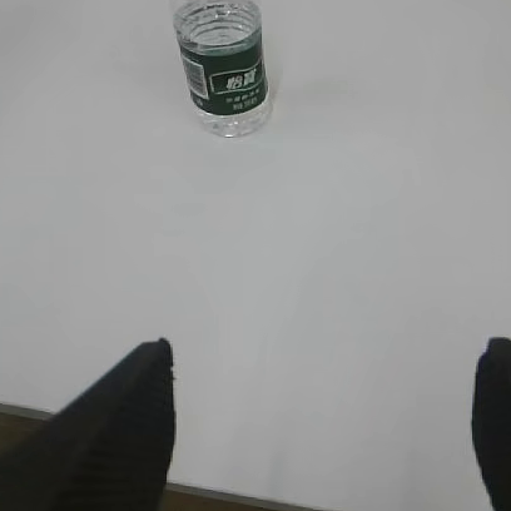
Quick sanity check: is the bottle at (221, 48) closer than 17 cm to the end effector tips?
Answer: No.
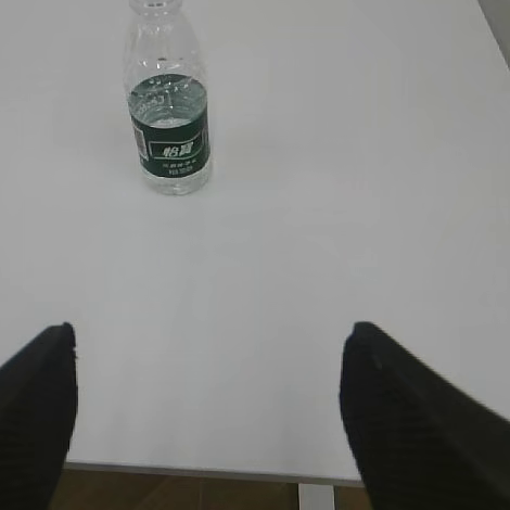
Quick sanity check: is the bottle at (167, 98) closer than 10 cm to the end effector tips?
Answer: No.
